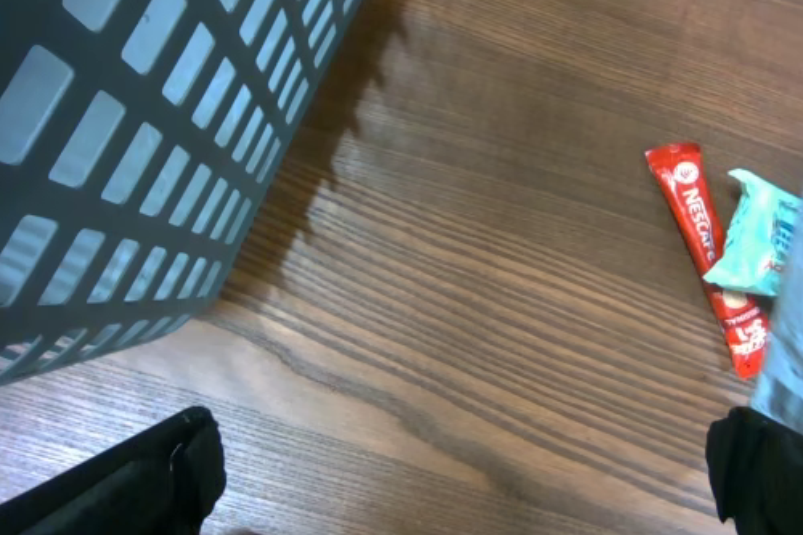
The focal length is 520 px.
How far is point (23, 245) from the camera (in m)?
0.137
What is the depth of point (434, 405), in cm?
31.3
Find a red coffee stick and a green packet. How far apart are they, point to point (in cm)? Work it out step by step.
Red coffee stick: at (673, 159), depth ≈ 33.2 cm
Green packet: at (745, 272), depth ≈ 30.7 cm
Offset in the image plane ≈ 7.8 cm
Depth offset = 33.2 − 30.7 = 2.5 cm
Total distance = √(offset in the image plane² + depth offset²) = √(7.8² + 2.5²) = 8.2 cm
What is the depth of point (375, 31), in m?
0.343
